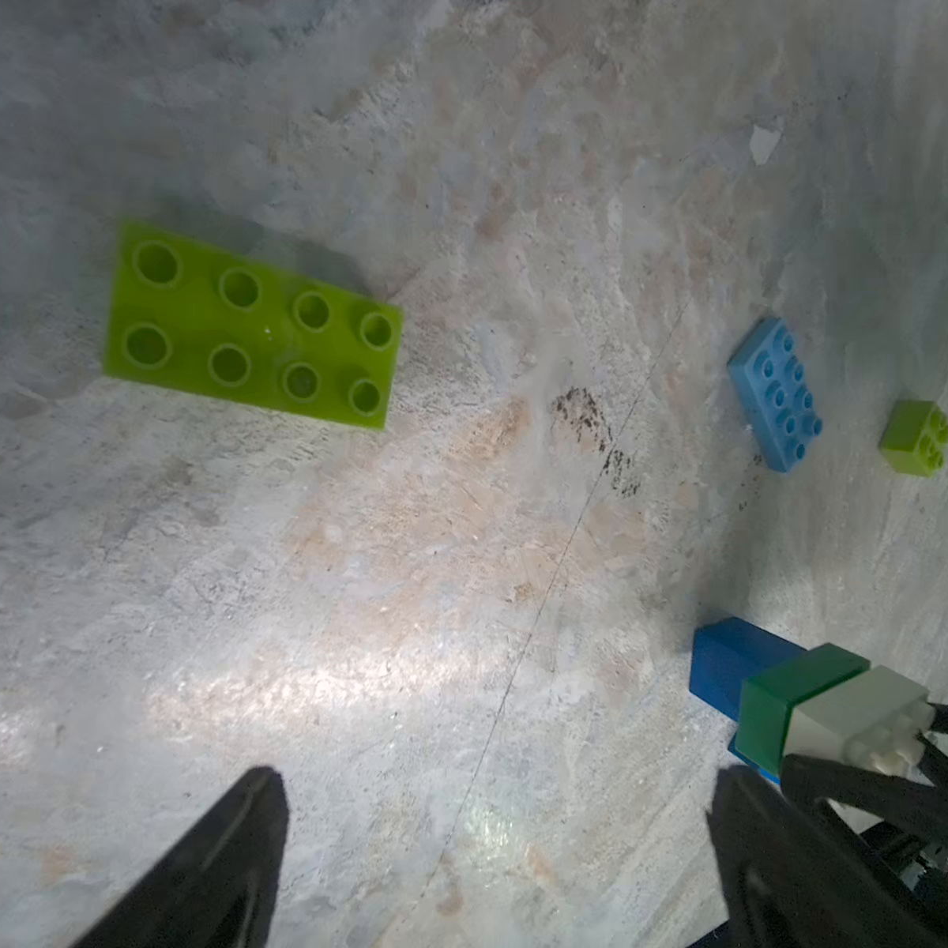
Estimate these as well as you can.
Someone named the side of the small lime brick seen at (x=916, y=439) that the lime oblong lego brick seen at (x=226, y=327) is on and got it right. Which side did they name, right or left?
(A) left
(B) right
A
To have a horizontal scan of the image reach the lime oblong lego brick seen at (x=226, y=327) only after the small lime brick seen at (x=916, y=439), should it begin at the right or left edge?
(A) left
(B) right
B
